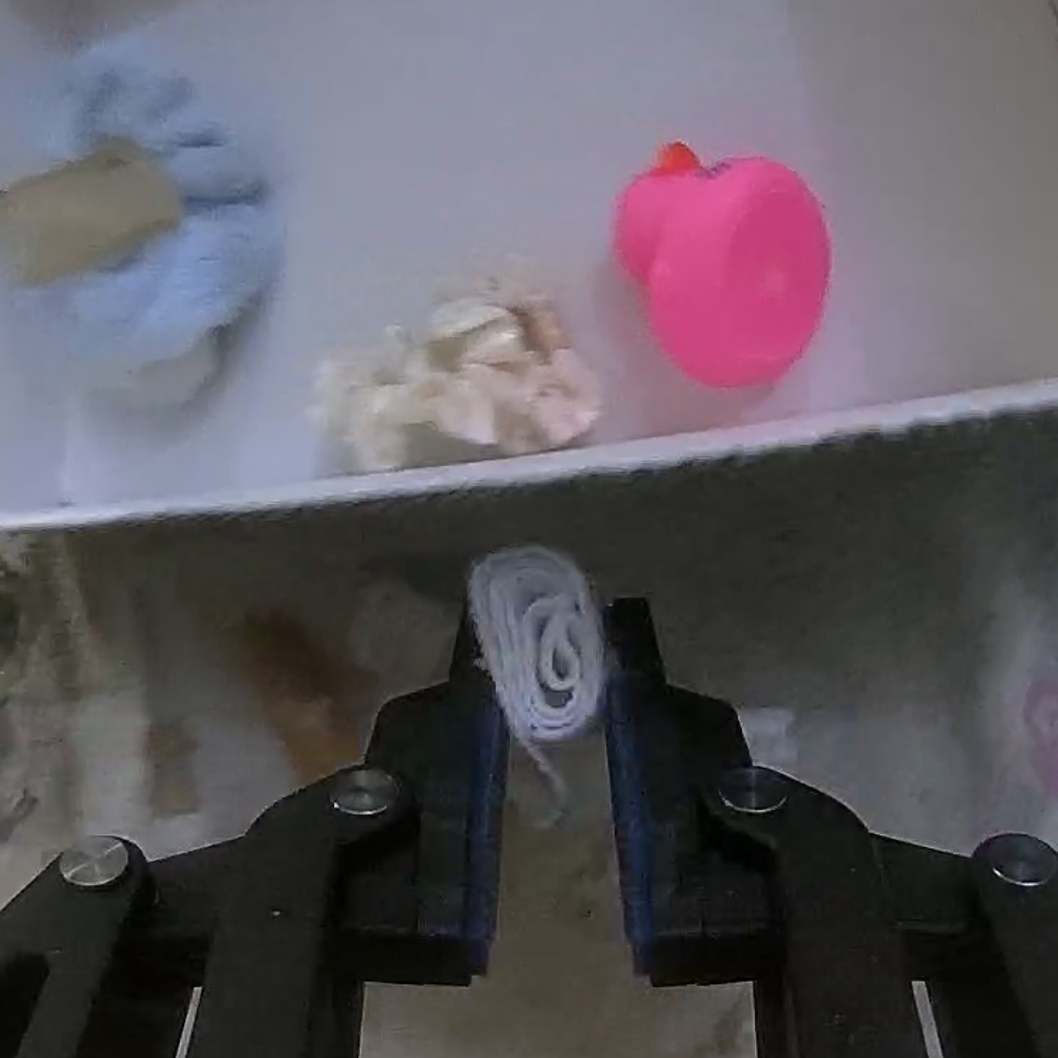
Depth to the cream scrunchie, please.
I'd estimate 185 mm.
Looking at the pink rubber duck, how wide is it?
Somewhere near 46 mm.
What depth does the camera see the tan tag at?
Roughly 192 mm from the viewpoint.
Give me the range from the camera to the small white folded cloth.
The depth is 106 mm.
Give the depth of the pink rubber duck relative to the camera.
Depth: 163 mm.
